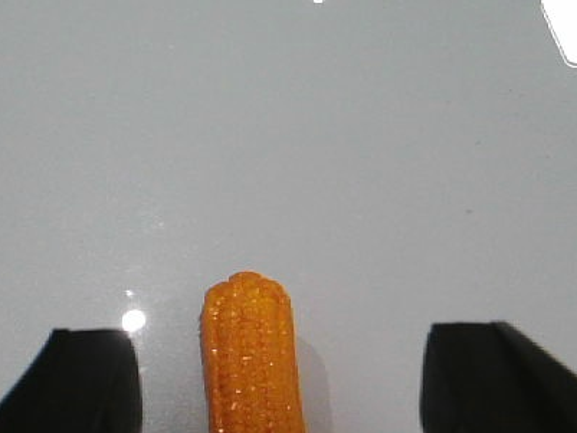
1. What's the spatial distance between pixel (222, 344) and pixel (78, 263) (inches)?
5.0
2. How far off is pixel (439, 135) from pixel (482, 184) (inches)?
1.8
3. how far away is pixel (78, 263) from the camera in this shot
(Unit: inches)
16.1
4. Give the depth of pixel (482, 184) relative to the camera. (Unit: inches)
16.5
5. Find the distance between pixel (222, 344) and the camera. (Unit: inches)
12.9
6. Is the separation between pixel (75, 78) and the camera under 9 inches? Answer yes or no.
No.
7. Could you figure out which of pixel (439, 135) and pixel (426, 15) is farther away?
pixel (426, 15)
